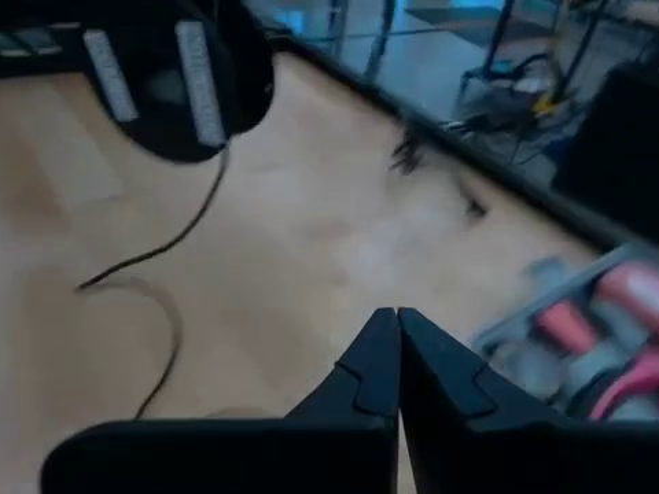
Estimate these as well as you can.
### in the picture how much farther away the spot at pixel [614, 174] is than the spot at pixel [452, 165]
125.3 cm

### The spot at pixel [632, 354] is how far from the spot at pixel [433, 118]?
30.4 cm

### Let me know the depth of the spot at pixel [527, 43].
313.1 cm

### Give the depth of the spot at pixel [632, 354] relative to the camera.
26.6 cm

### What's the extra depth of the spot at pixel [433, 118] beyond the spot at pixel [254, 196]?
11.2 cm

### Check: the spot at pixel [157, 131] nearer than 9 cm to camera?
No

